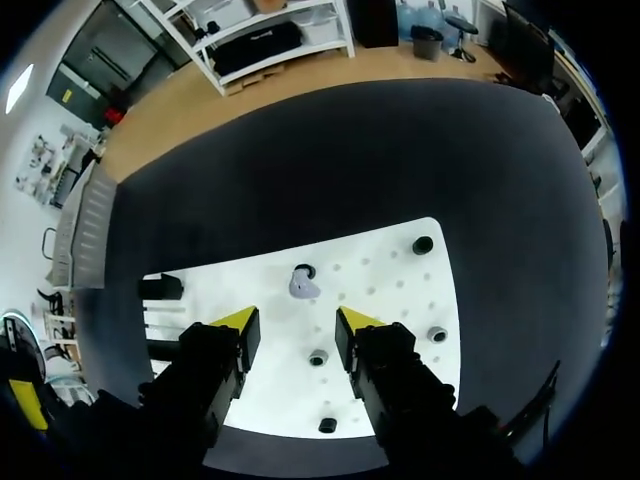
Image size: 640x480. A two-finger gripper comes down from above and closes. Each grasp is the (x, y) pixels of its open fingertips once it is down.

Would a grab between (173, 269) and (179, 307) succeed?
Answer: Yes

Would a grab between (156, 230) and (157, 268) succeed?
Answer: No

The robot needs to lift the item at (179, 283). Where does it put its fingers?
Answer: [[163, 268], [166, 312]]

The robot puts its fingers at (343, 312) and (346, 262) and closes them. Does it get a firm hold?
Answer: No

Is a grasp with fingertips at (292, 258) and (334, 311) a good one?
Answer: Yes

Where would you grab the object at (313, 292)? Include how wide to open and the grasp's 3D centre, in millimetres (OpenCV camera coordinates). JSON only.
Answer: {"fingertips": [[311, 313], [316, 255]], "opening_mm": 38, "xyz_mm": [5, 33, 134]}

